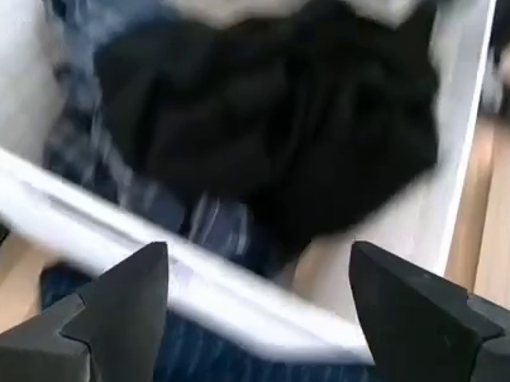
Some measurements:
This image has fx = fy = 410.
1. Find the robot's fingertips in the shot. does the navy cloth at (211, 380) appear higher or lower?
lower
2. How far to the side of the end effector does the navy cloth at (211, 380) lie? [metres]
0.016 metres to the left
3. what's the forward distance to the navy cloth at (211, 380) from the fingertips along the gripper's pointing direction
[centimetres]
13.0 centimetres
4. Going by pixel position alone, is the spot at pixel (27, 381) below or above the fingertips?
below
